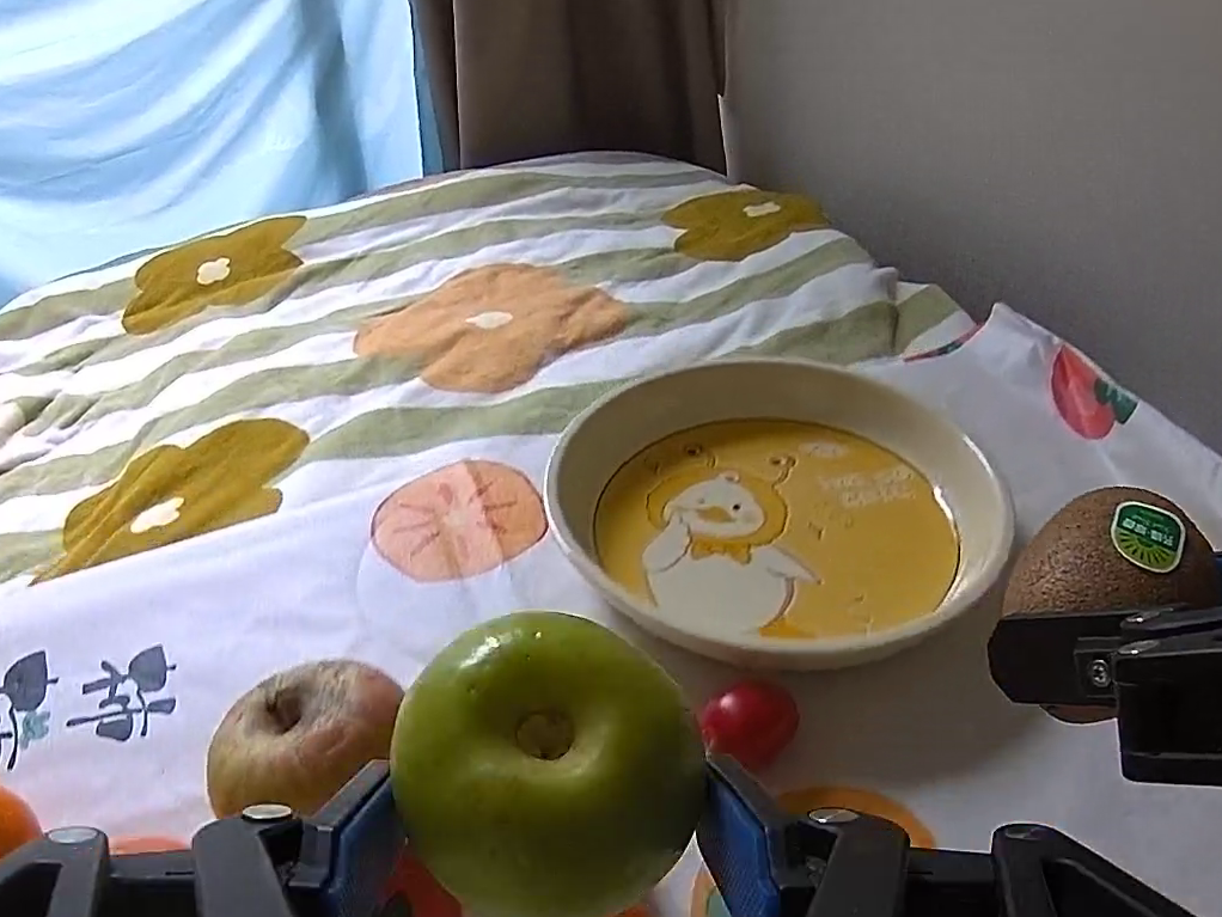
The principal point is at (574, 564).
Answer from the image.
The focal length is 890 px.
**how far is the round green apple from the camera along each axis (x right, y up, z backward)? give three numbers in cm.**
-0.1, -2.6, -12.5

